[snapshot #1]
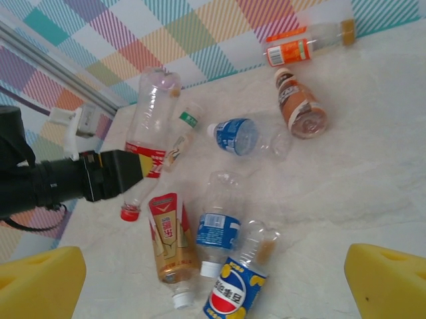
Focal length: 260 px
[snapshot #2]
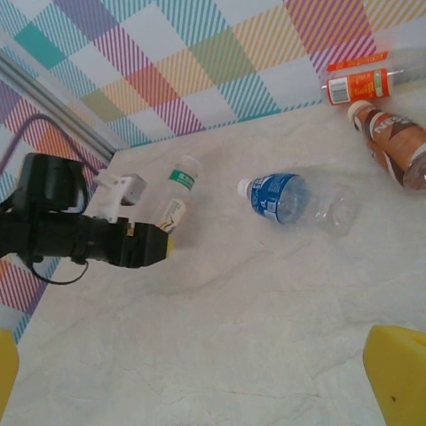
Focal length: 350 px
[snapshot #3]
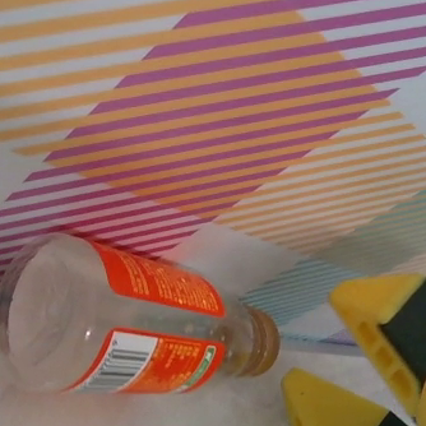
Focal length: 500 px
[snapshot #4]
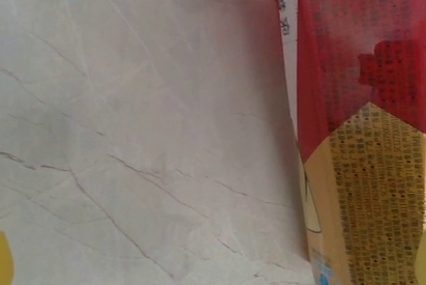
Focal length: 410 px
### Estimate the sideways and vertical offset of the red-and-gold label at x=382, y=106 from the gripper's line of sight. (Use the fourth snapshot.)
right by 57 millimetres and up by 10 millimetres

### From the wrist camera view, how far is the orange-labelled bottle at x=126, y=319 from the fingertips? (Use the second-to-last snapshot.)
87 millimetres

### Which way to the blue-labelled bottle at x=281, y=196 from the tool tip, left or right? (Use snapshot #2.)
right

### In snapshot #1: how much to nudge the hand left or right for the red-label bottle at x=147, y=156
left by 96 millimetres

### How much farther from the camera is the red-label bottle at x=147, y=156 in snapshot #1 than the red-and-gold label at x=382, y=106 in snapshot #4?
258 millimetres

